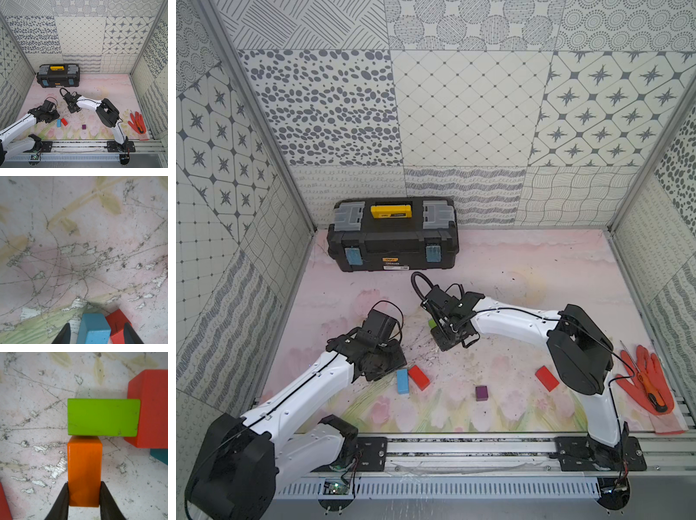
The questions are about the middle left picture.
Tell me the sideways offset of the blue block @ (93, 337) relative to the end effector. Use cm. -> 0.5 centimetres to the left
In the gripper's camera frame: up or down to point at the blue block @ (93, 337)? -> down
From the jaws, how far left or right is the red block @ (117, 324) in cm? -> 2.4 centimetres to the right
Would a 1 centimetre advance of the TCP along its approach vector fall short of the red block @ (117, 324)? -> yes
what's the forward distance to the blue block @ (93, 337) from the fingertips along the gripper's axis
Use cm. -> 0.9 centimetres
